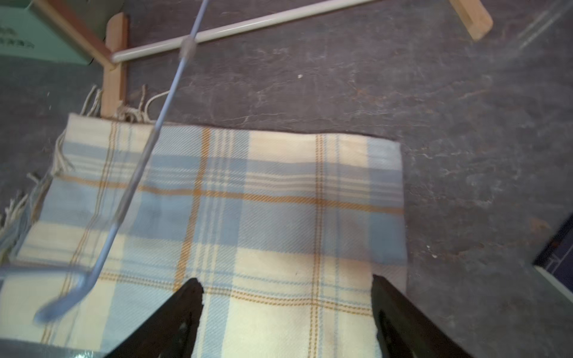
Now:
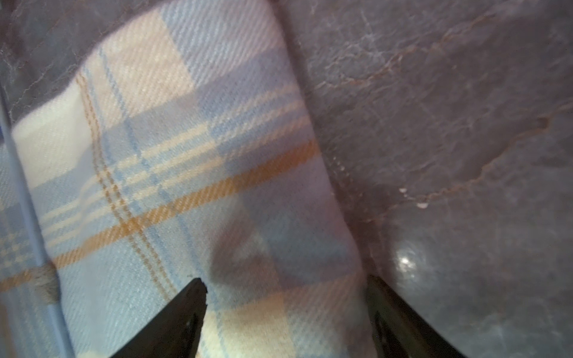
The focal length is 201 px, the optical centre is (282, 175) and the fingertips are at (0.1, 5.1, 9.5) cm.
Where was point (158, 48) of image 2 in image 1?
[360, 147]
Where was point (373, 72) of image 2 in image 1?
[428, 197]
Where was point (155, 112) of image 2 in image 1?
[350, 167]
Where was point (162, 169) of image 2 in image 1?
[344, 187]
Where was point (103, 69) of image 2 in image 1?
[335, 141]
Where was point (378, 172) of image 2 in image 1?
[420, 235]
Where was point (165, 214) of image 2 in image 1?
[335, 204]
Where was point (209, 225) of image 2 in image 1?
[349, 218]
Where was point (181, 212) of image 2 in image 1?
[341, 207]
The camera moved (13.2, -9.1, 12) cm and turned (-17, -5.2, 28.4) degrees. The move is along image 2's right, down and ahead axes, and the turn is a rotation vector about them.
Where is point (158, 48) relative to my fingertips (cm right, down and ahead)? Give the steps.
In image 1: (360, 147)
Lens distortion: small
Without the rotation = (360, 147) rotated by (17, 5.2, -28.4) degrees = (349, 35)
Disparity in x = 349 - 158 = 191 px
Pixels from centre = 349 - 282 = 67 px
Depth = (focal length * move right - pixels from centre * move ahead) / disparity = (201 * 13.2 - 67 * 12) / 191 = (2653.2 - 804) / 191 = 1849.2 / 191 = 9.7 cm
Right of the camera: about -6.0 cm
Down from the camera: about -5.7 cm
From the fingertips = (right, down, depth) - fingertips = (-6.0, -5.7, 9.7) - (0.1, 5.1, 9.5) = (-6.1, -10.8, 0.2) cm
If I closed now, would that point be between the fingertips? no
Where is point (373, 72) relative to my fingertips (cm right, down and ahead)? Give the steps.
In image 1: (428, 197)
Lens distortion: small
Without the rotation = (428, 197) rotated by (17, 5.2, -28.4) degrees = (445, 50)
Disparity in x = 445 - 373 = 72 px
Pixels from centre = 445 - 282 = 163 px
Depth = (focal length * move right - pixels from centre * move ahead) / disparity = (201 * 13.2 - 163 * 12) / 72 = (2653.2 - 1956) / 72 = 697.2 / 72 = 9.7 cm
Right of the camera: about 4.4 cm
Down from the camera: about -4.7 cm
From the fingertips = (right, down, depth) - fingertips = (4.4, -4.7, 9.7) - (0.1, 5.1, 9.5) = (4.3, -9.8, 0.2) cm
If I closed now, would that point be between the fingertips? no
